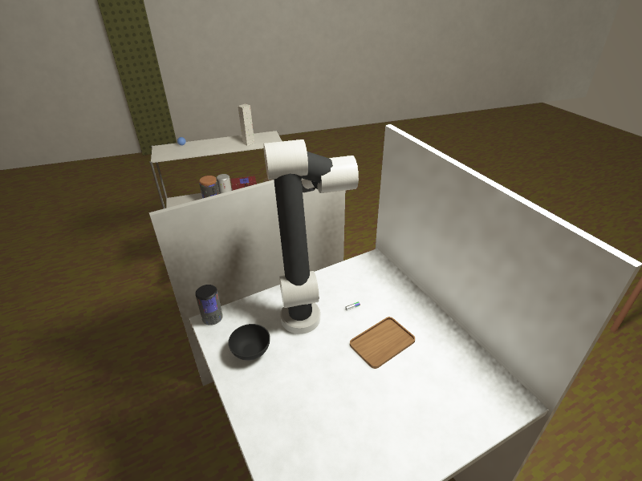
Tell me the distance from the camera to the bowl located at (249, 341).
4.2 feet

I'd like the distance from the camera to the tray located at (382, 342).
4.2 feet

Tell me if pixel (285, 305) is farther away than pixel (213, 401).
no

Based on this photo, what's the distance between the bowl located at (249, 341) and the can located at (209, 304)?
0.6 feet

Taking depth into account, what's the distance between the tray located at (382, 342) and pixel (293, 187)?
1.8 feet

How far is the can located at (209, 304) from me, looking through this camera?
4.2 feet

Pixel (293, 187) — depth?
3.7 feet

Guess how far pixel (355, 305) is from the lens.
4.5 feet

